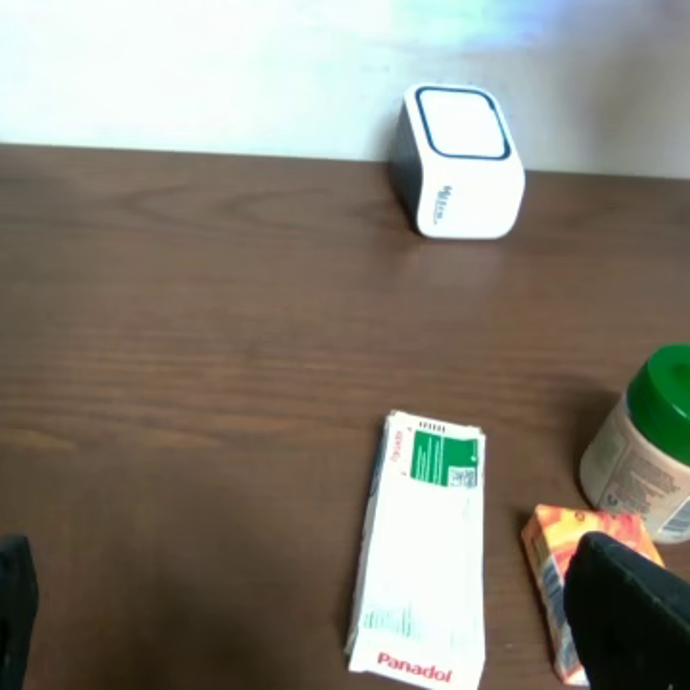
Which is closer to the hand's fingertips, the small orange box at (x=558, y=526) or the white Panadol box at (x=418, y=610)?
The white Panadol box
